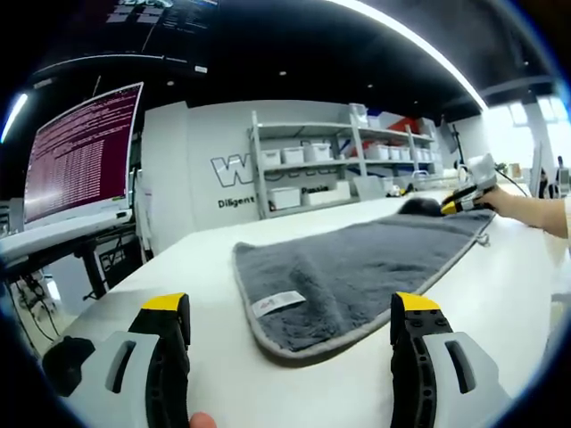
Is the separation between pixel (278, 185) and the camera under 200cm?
no

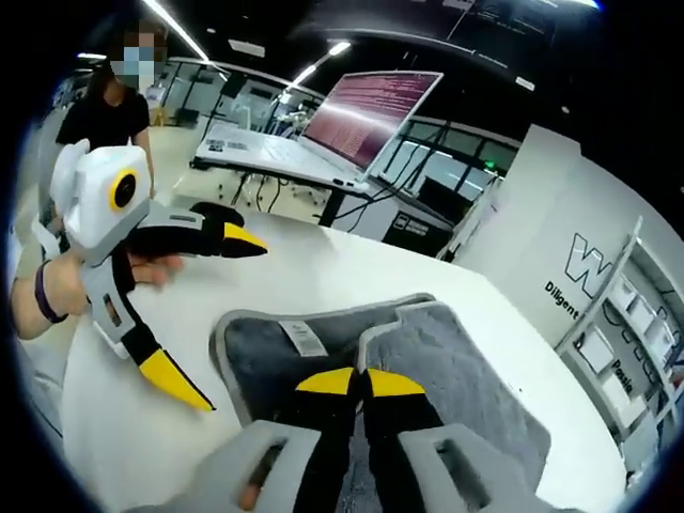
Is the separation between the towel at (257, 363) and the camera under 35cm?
yes

